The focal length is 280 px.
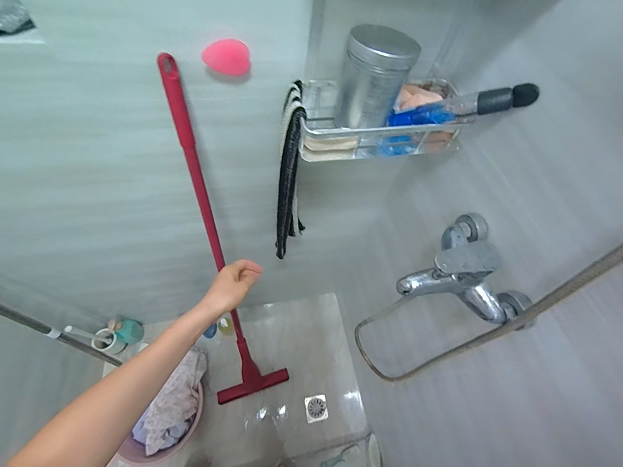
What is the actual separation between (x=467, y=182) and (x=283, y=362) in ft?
3.97

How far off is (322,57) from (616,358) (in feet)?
1.85

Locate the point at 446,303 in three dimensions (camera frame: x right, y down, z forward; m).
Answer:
(0.304, 0.158, 0.628)

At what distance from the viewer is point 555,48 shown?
36.2 cm

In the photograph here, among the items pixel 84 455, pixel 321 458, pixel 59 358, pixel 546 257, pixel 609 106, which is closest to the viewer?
pixel 84 455

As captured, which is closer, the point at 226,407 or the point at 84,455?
the point at 84,455

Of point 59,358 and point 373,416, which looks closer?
point 59,358

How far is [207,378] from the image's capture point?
1.31 meters

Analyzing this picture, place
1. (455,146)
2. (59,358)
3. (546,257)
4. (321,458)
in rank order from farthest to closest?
(321,458)
(59,358)
(455,146)
(546,257)

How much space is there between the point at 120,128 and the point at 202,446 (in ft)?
4.20

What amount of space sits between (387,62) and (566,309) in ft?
1.36

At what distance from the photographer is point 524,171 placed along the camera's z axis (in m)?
0.42

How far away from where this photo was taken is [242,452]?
118.5 cm

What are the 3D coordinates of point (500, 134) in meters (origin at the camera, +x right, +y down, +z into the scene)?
(0.299, -0.158, 0.443)

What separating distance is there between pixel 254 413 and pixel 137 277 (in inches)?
30.74

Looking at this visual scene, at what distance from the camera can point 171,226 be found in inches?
31.12

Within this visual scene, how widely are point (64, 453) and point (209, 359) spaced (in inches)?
47.38

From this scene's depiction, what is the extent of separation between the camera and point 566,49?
13.81 inches

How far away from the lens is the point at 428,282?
45.0 centimetres

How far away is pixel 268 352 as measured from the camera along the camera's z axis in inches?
54.97

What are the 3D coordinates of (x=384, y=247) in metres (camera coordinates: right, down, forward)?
(0.243, 0.047, 0.933)

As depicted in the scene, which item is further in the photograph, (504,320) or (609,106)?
(504,320)

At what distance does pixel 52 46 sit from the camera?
0.38 m
